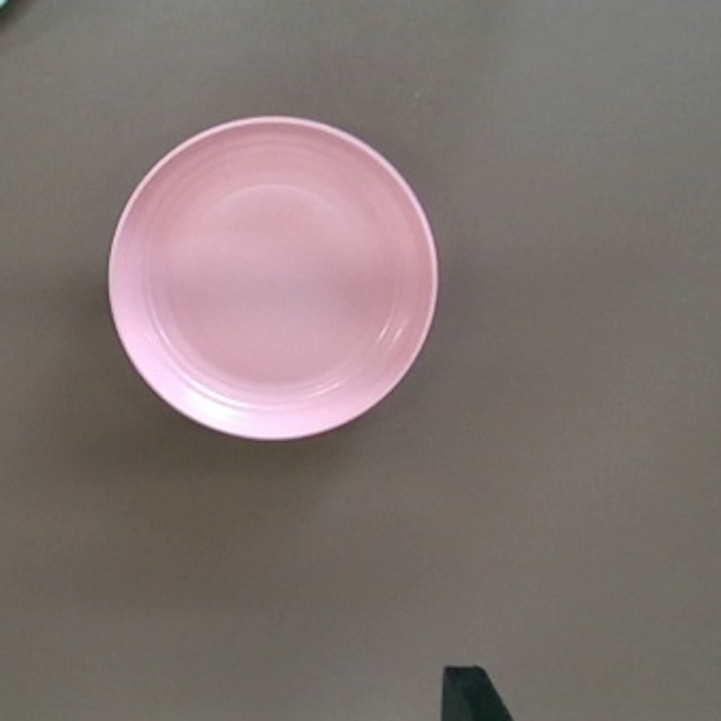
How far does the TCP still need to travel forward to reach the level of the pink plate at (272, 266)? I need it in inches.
About 14.5 in along the axis.
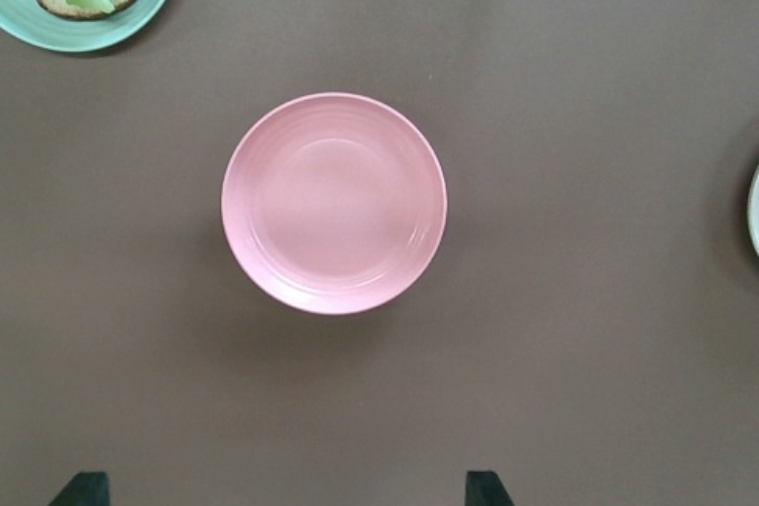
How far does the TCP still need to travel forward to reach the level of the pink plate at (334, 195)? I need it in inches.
About 15.7 in along the axis.
